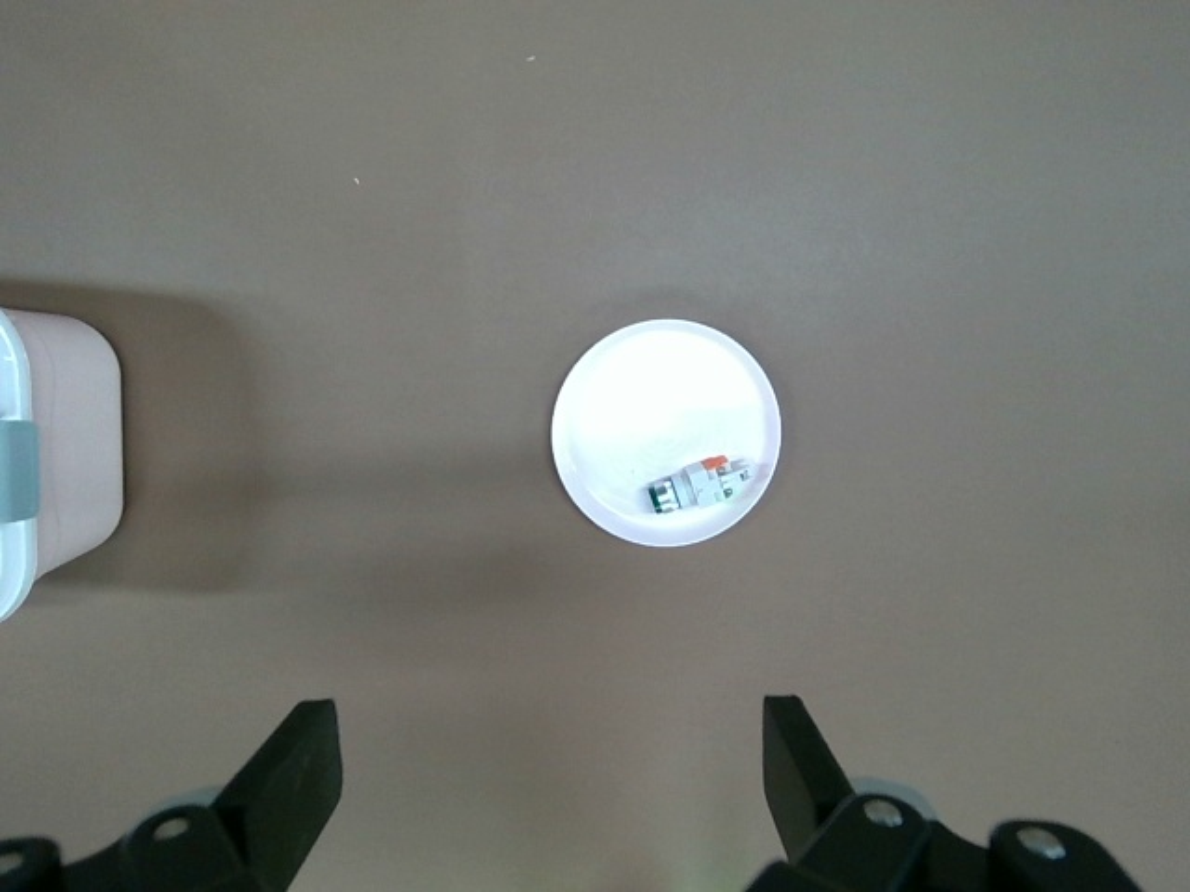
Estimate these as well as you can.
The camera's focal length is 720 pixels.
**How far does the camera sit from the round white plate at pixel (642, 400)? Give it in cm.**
59cm

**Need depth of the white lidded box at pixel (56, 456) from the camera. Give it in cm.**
50cm

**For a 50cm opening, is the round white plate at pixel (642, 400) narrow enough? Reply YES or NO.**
YES

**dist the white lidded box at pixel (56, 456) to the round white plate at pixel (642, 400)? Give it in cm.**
43cm

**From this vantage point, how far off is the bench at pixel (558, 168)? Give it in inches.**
22in

